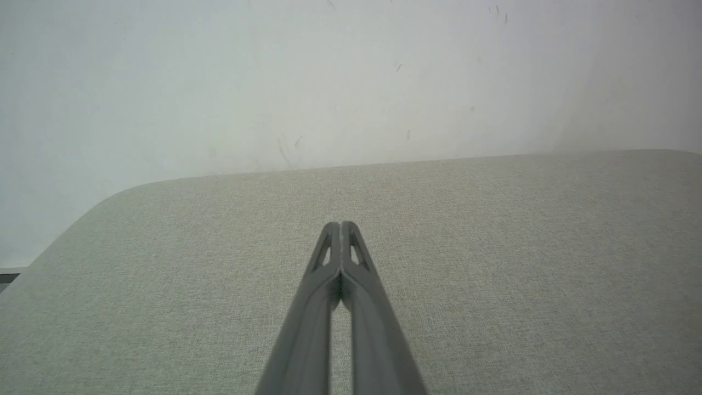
Operator: Which of the two, the spot at pixel (231, 283) or the spot at pixel (156, 70), is further from the camera?
Robot: the spot at pixel (156, 70)
Operator: Give me the depth of the spot at pixel (590, 172). Measure in metres.
Robot: 0.361 m
Operator: What's the distance from my viewpoint to the spot at pixel (529, 74)? Measure in metres.
Robot: 0.507 m
Operator: How far is the spot at pixel (458, 378) from where the picture was taken? Measure in metres.
Robot: 0.167 m
Operator: Need depth of the spot at pixel (104, 358) from the camera. Measure in metres.
Robot: 0.188 m
Operator: What distance is the spot at pixel (165, 356) from the camera at? Measure in metres.
Robot: 0.188 m
Operator: how far between the spot at pixel (231, 283) and the spot at pixel (165, 356)
Measure in metres.
Robot: 0.067 m
